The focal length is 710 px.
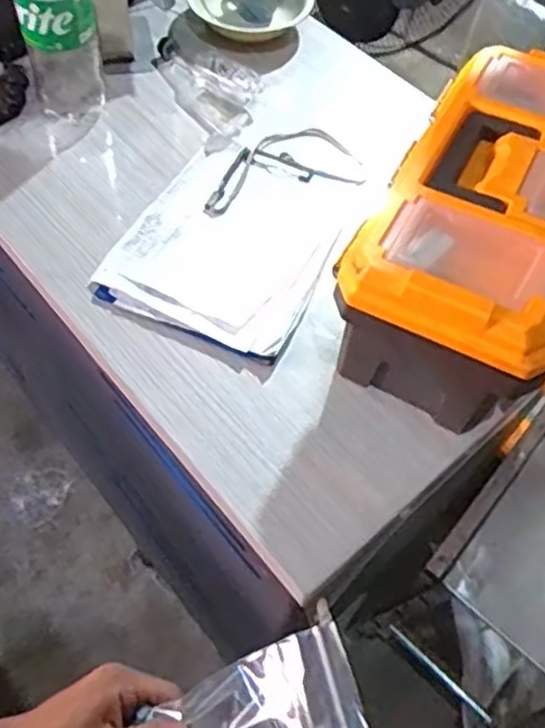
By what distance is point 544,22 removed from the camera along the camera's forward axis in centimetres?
224.8

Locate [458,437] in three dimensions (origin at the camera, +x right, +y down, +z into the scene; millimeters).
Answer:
(201, 78, 780)

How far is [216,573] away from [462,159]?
109.6cm

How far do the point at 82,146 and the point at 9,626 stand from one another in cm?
107.2

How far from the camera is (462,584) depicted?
100.9cm

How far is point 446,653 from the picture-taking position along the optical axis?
5.147 feet

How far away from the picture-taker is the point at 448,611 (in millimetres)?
1568

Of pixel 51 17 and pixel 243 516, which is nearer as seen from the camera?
pixel 243 516

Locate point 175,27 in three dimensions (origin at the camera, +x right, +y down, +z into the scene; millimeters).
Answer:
(-172, -596, 1199)

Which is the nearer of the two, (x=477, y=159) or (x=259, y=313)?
(x=477, y=159)

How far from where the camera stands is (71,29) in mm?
867

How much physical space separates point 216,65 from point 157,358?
0.500m

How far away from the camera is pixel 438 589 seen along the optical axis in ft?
3.547

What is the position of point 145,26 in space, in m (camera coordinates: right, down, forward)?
(-0.232, -0.617, 1.237)

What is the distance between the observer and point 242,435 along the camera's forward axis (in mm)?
772

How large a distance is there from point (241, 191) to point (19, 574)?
1087 mm

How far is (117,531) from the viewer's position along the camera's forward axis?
162.3 cm

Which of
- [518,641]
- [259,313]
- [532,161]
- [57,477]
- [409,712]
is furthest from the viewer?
[57,477]

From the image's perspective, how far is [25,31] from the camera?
2.868 feet

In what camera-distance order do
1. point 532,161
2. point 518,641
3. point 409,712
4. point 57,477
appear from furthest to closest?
point 57,477 → point 409,712 → point 518,641 → point 532,161

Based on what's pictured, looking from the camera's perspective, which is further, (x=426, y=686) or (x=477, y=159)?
(x=426, y=686)

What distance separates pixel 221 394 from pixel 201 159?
1.252ft

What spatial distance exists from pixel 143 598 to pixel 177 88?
1063 millimetres
